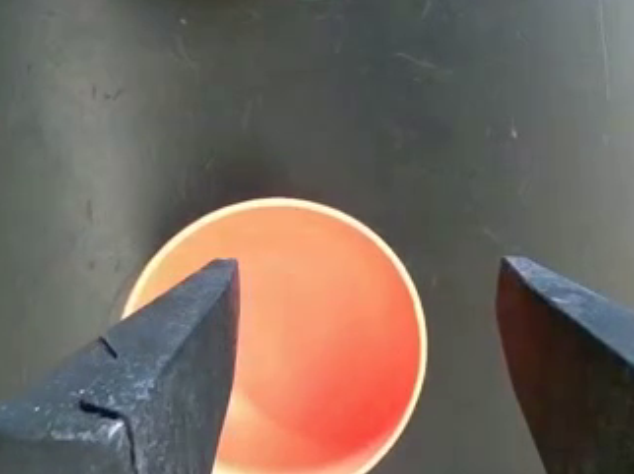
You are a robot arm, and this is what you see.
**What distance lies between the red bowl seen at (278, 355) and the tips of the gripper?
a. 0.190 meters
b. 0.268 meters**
b. 0.268 meters

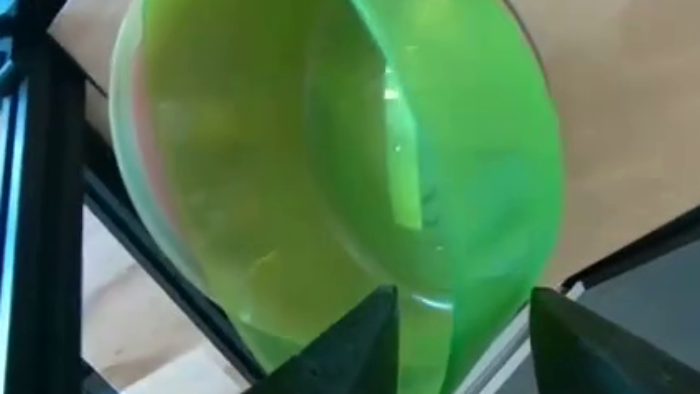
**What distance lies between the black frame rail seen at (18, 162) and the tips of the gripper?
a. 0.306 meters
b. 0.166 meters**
b. 0.166 meters

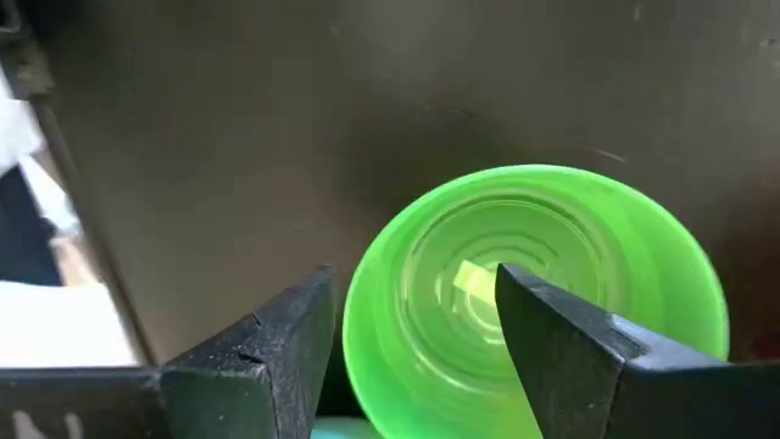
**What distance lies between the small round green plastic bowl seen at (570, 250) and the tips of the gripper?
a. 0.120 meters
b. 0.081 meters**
b. 0.081 meters

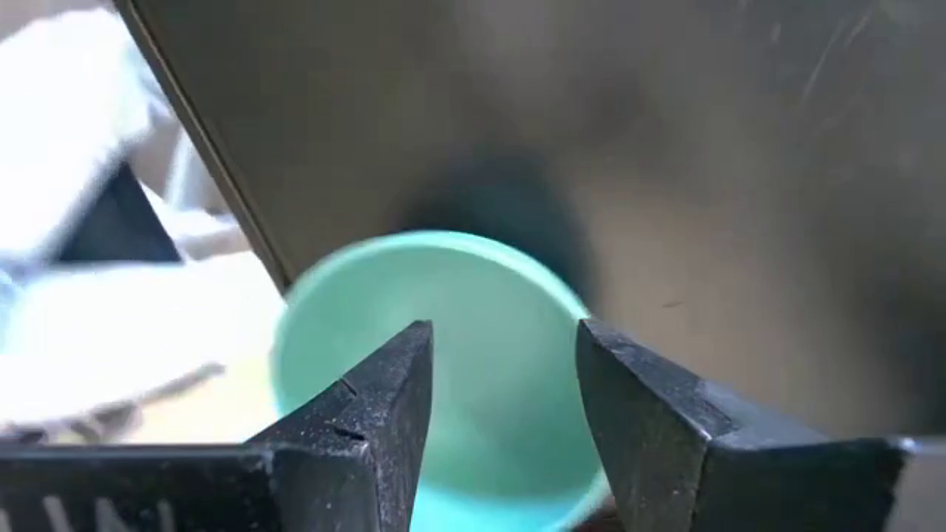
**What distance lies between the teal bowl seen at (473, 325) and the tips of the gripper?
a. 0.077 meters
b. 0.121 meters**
b. 0.121 meters

